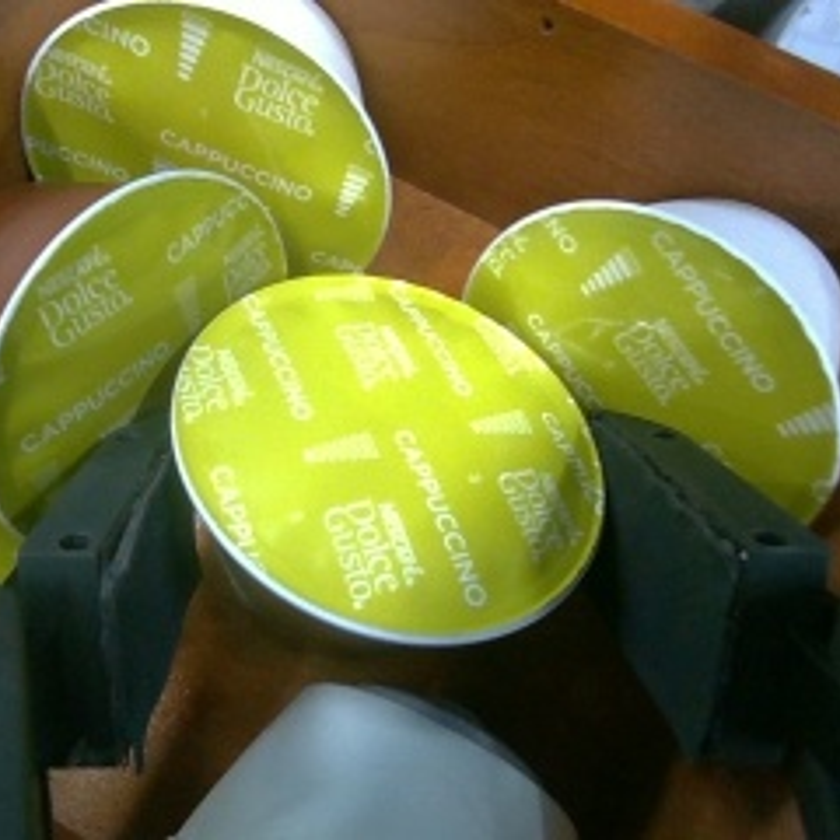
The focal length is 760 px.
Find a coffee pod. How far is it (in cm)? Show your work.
Pixel: (383, 442)
Edges: (180, 462), (596, 462)
Size in the image = 596 - 180 = 416 px
Real size ≈ 4.6 cm
Depth = focal length * real size / size in the image = 760 * 4.6 / 416 = 8.4 cm
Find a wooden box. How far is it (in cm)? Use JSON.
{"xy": [547, 99], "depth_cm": 10.8}
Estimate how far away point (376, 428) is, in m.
0.08
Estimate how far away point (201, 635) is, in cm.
11.4
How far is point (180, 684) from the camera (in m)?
0.11
